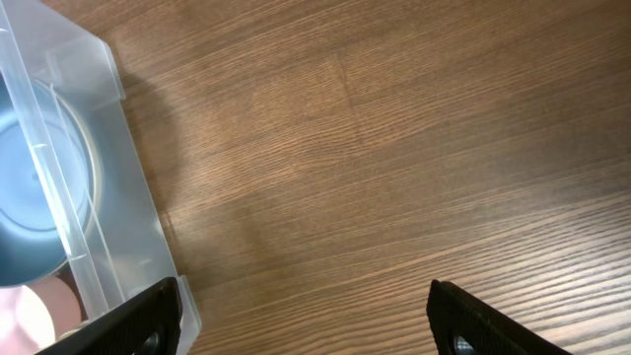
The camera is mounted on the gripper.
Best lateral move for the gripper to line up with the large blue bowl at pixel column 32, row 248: left.
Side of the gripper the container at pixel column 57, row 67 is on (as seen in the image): left
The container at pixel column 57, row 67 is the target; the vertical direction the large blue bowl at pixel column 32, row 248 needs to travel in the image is up.
